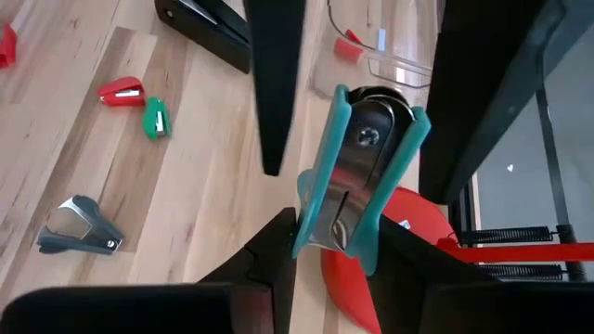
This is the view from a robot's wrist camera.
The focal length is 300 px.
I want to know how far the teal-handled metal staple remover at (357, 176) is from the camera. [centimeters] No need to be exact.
8
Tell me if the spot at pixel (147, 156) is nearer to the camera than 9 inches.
No.
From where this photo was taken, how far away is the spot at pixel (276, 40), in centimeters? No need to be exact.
6
